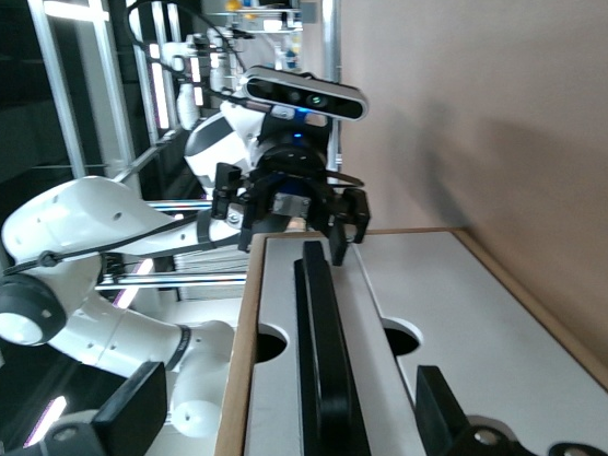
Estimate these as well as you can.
> Is the spot at pixel (440, 83) at less than 7.3 inches from the camera? Answer yes or no.
no
> Is the spot at pixel (319, 453) at less than 20 inches from the camera? Answer yes or no.
yes
> Is the spot at pixel (569, 48) at less than 23 inches from the camera? Answer yes or no.
yes
> Is the spot at pixel (240, 209) at less than 8 inches from the camera? Answer yes or no.
no
